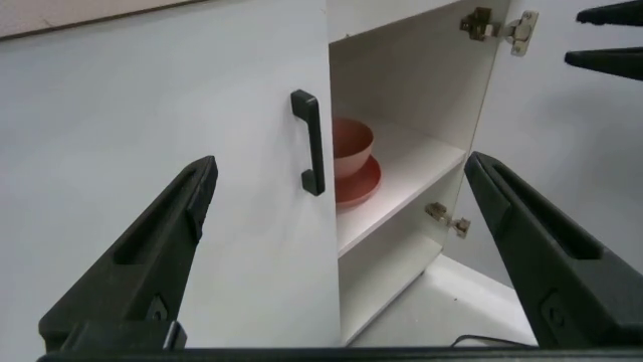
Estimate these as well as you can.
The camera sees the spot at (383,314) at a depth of 83.1cm.
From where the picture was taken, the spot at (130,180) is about 20.2cm away.
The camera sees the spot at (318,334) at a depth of 49.9cm.
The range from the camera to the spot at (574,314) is 7.5cm.
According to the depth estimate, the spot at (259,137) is 26.2cm from the camera.
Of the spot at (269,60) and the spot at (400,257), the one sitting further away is the spot at (400,257).
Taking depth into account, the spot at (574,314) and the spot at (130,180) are 21.8cm apart.
